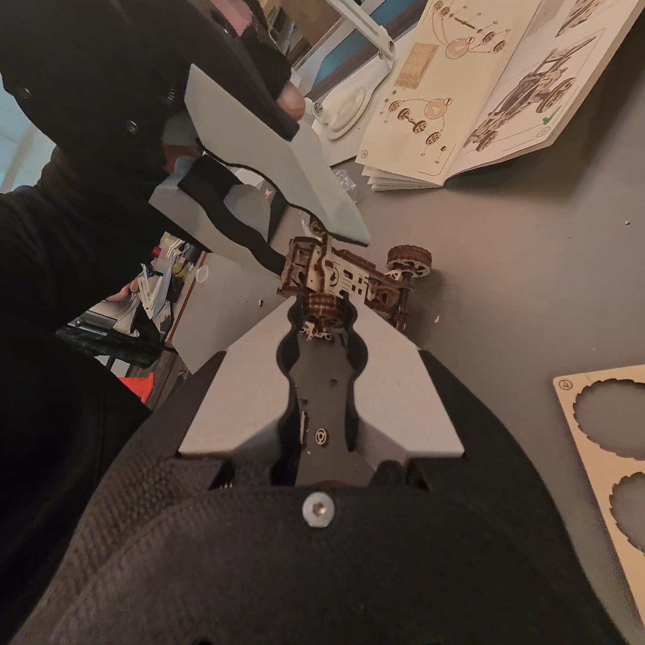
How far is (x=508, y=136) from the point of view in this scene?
0.17 metres

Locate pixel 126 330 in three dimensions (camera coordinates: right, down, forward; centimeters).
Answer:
(-144.2, 5.6, 198.7)

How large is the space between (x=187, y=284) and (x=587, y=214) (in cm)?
83.1

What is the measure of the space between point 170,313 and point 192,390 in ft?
2.80

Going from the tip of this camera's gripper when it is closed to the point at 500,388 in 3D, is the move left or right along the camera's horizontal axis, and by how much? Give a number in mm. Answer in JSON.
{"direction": "right", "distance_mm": 100}

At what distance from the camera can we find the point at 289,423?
7.1 cm

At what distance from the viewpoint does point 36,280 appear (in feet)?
0.83

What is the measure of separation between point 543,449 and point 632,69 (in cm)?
22.1

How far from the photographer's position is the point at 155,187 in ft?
0.46

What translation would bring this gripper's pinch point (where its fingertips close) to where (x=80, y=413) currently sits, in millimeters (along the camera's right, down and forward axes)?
(-165, 76, 31)

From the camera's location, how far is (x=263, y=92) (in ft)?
0.33

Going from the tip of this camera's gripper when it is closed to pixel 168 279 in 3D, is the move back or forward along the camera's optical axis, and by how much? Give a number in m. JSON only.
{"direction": "forward", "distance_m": 0.660}

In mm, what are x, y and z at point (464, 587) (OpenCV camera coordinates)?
(21, 40, 41)

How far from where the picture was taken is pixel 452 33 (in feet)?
0.76

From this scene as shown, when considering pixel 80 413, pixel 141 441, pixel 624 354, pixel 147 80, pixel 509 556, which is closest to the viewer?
pixel 509 556

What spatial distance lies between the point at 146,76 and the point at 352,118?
33.9cm

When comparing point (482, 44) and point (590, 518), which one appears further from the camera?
point (482, 44)

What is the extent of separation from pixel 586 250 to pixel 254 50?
0.19m

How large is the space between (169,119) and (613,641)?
0.19 meters

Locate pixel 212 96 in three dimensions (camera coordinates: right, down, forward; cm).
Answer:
(-4.1, -8.5, 10.1)

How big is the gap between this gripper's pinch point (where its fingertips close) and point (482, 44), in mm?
261

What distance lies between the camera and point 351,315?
0.392 ft

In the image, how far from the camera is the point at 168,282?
2.664 feet

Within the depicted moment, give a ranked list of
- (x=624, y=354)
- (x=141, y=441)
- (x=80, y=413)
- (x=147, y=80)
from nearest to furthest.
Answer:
(x=141, y=441), (x=147, y=80), (x=624, y=354), (x=80, y=413)

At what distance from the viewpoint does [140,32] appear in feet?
0.30

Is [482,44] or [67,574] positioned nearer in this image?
[67,574]
